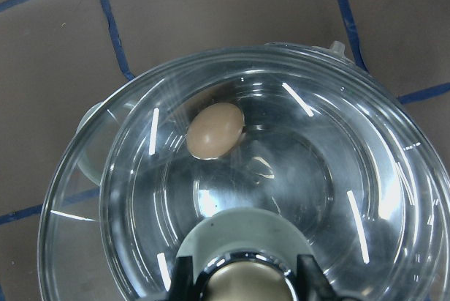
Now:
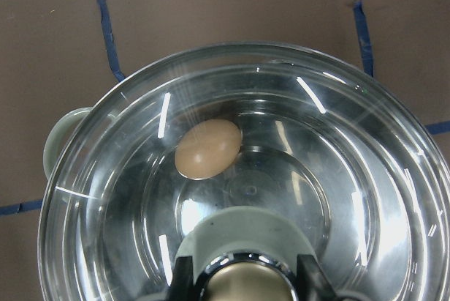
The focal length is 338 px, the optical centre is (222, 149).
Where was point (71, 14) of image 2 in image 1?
[80, 25]
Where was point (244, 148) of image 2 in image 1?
[247, 128]
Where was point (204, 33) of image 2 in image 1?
[202, 29]
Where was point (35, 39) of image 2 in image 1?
[50, 50]
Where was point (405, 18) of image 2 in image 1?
out of view
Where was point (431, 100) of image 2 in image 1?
[415, 69]
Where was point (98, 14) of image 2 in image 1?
[105, 22]
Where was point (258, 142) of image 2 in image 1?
[261, 121]
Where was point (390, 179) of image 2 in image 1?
[378, 136]
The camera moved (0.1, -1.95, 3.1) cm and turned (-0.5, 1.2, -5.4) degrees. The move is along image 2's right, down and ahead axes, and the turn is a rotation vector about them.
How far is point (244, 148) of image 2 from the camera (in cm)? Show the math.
In image 1: (247, 128)
Lens distortion: small
Corrected for the turn = (247, 128) rotated by (0.5, -1.2, 5.4) degrees = (242, 127)
Shift in y = 127 − 148 = -21 px
Pixels from centre = 127 − 149 = -22 px
Depth = (focal length × move down − pixels from centre × move ahead) ÷ shift = (338 × (-1.95) − (-22) × 3.1) ÷ (-21) = (-659.1 − (-68.2)) ÷ (-21) = -590.9 ÷ (-21) = 28.1 cm
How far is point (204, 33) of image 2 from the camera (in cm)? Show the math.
In image 1: (202, 29)
Lens distortion: small
Corrected for the turn = (202, 29) rotated by (0.5, -1.2, 5.4) degrees = (206, 24)
Shift in y = 24 − 33 = -9 px, too small to triangulate
Depth ≈ 32.9 cm
